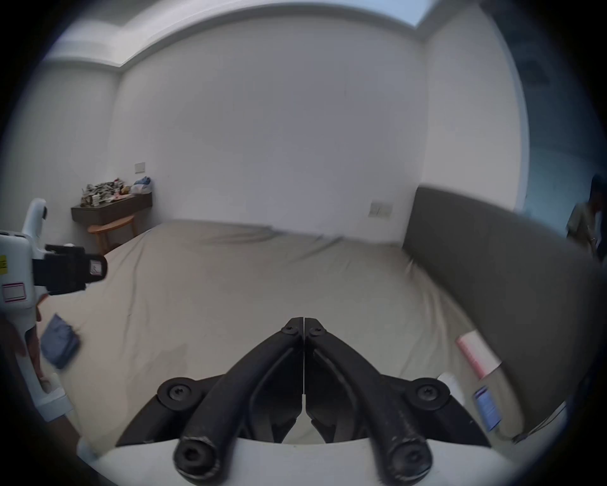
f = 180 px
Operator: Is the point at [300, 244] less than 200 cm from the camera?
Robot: Yep.
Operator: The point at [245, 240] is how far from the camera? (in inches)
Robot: Around 46.1 in.
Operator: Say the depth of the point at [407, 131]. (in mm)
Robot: Around 1029 mm.
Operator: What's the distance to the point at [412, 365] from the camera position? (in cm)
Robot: Around 41.4 cm.
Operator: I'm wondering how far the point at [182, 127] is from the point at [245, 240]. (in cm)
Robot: Around 113.3 cm.
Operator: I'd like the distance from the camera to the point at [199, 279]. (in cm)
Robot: Around 69.6 cm.
